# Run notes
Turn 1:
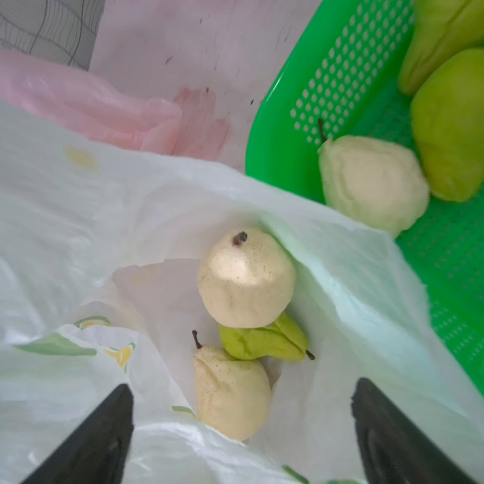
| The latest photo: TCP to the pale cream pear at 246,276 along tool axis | 9.8 centimeters |
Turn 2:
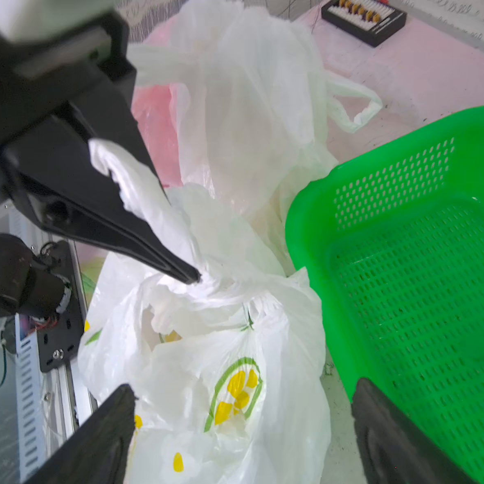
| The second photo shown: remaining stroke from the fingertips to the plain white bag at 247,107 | 17.6 centimeters |
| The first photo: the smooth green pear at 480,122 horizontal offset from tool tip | right by 14.2 centimeters |
